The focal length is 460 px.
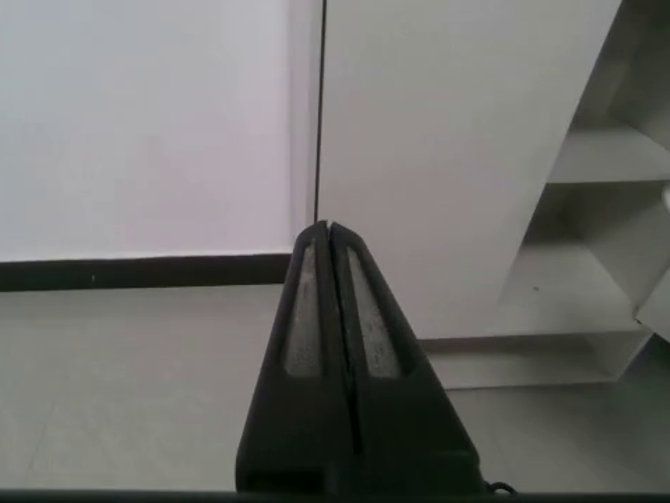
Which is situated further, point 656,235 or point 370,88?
point 656,235

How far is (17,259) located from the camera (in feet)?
2.692

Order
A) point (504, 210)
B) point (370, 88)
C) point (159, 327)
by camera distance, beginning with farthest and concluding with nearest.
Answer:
point (159, 327) → point (504, 210) → point (370, 88)

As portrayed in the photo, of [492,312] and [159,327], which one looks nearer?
[492,312]

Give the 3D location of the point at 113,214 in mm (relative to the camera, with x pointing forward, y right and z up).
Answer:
(797, -409, 68)

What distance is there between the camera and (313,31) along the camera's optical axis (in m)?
0.400

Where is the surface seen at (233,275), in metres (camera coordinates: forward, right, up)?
(0.899, -0.207, -0.050)

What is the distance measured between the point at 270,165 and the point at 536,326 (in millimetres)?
505

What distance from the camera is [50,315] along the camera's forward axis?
0.818 m

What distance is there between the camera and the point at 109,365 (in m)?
0.759

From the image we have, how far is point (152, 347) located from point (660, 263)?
829 mm

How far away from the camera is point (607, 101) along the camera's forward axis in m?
0.795

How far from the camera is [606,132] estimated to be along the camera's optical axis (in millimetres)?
721

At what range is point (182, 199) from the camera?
0.800m

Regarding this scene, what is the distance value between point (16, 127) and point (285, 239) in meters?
0.494

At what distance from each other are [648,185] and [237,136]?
64.1 cm

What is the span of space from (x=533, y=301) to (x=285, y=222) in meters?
0.447

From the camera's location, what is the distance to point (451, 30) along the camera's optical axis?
42.6 cm

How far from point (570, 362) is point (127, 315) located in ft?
2.699

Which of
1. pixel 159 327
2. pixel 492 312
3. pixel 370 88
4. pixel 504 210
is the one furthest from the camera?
pixel 159 327

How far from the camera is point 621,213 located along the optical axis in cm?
78.0

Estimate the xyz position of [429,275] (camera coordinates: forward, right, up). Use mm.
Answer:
(611, 121, -32)

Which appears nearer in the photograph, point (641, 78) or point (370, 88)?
point (370, 88)
